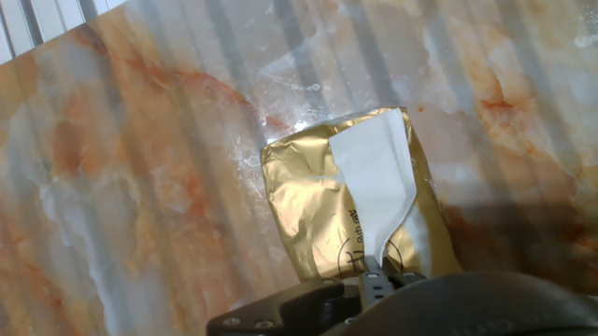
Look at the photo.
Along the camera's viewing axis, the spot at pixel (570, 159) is 0.265 metres out.
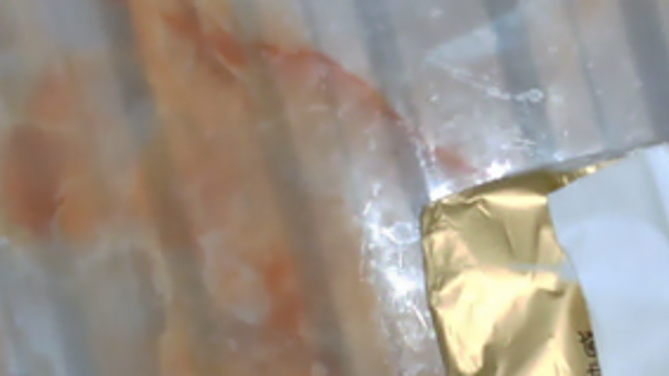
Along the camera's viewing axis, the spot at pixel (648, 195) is 0.282 metres out.
